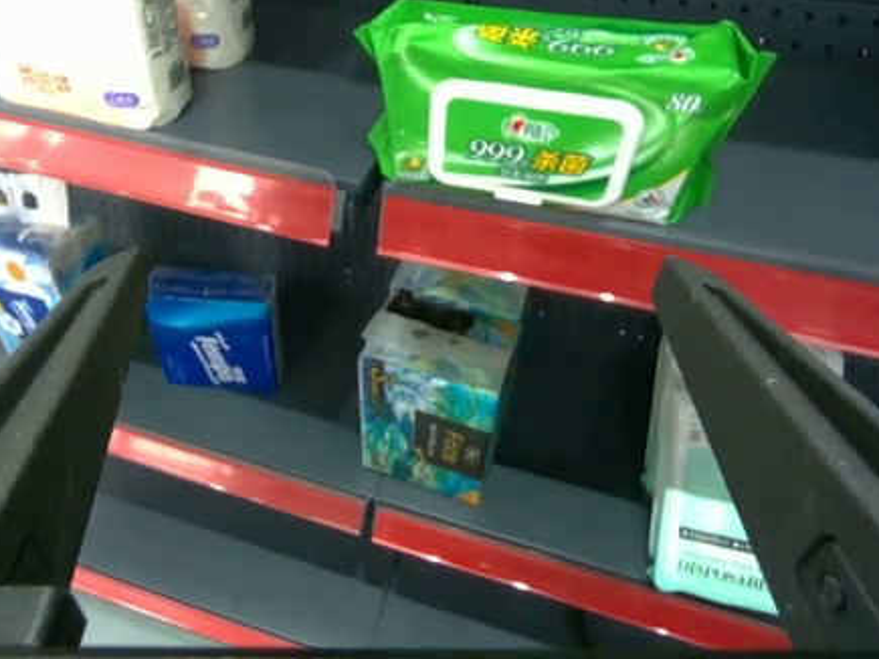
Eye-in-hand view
Query: If the camera had to dodge the blue box at (209, 308), which way should it dodge, right or left?
Result: right
Query: On a centred gripper, which side is a bumper pad against the blue box at (209, 308) least needed, left or right?
Result: right
